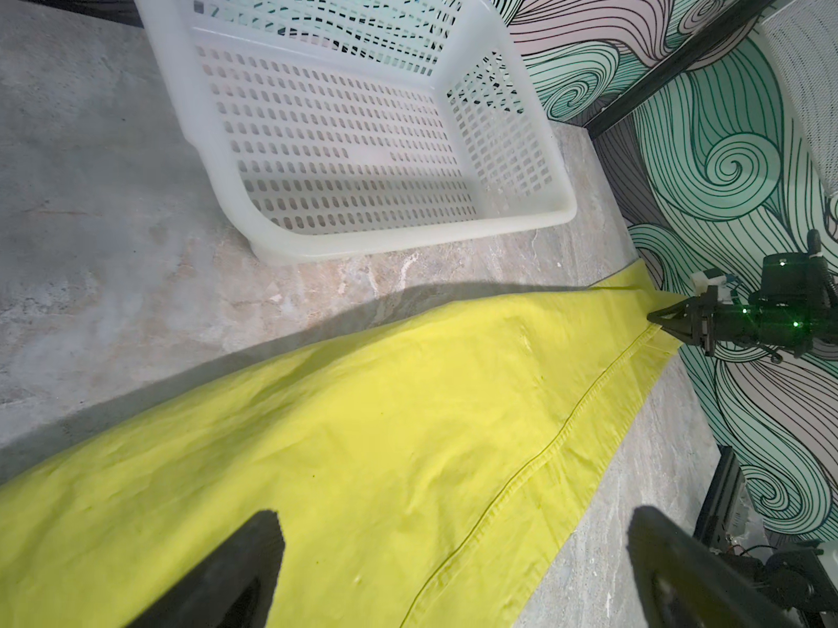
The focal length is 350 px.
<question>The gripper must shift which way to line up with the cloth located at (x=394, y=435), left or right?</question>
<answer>left</answer>
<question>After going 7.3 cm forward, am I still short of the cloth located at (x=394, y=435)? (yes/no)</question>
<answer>yes</answer>
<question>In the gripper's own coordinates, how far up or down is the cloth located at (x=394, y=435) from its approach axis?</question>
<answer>down: 12.4 cm</answer>
